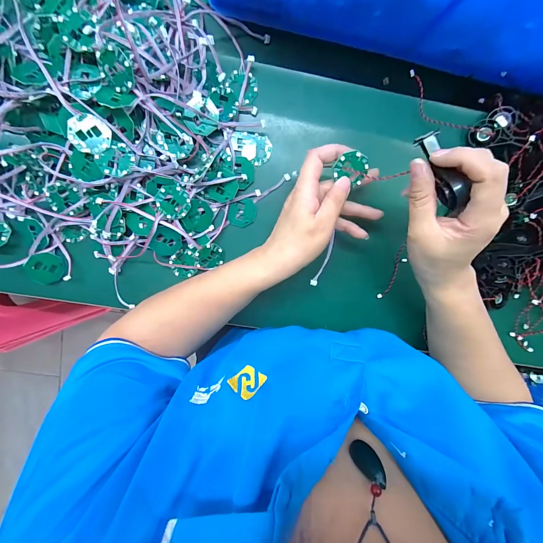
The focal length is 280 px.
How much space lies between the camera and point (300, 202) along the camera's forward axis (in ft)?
0.799

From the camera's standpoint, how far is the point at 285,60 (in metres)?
0.316

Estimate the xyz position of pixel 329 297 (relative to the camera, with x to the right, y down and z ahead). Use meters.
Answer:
(0.072, 0.032, 0.343)

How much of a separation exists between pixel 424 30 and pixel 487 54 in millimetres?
80

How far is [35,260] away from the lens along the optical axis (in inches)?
12.06

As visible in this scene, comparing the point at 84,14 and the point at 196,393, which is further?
the point at 84,14

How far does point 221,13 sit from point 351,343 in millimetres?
353

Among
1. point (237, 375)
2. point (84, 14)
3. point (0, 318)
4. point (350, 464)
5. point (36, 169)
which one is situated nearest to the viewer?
point (350, 464)

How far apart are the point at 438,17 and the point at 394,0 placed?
4.2cm

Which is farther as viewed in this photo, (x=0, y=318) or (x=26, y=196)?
(x=0, y=318)

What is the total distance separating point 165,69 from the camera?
0.858 ft

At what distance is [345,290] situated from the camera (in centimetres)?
34.4

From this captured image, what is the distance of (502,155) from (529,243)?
107mm

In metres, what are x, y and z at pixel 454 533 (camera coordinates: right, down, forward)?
(0.093, 0.133, 0.141)

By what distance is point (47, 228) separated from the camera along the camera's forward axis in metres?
0.304

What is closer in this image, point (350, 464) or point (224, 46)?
point (350, 464)

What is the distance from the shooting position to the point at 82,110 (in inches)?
9.97

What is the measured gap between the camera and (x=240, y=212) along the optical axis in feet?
1.055

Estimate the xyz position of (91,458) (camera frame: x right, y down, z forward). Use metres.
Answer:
(-0.112, 0.116, 0.171)

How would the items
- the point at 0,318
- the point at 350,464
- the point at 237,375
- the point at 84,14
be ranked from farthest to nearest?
the point at 0,318 → the point at 84,14 → the point at 237,375 → the point at 350,464

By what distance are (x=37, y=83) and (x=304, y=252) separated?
0.280 metres

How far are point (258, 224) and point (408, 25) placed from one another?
0.239 metres

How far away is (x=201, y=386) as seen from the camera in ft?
0.747
